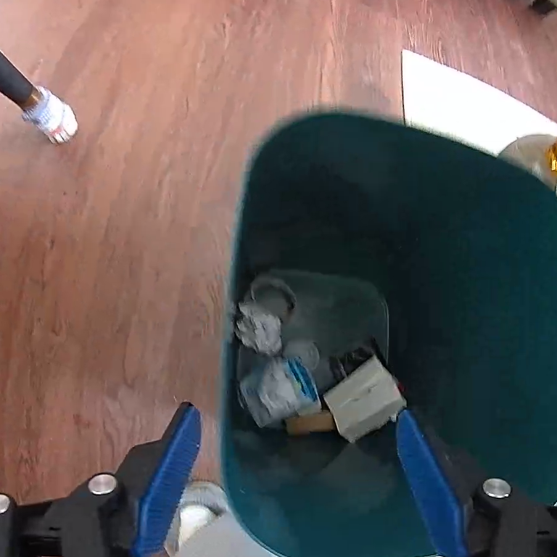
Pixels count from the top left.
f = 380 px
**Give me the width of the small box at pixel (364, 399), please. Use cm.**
about 7.9 centimetres

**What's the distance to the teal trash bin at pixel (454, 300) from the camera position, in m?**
about 0.337 metres

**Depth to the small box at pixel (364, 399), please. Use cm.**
about 38.2 centimetres

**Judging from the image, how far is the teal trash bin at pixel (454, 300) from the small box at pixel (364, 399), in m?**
about 0.135 metres

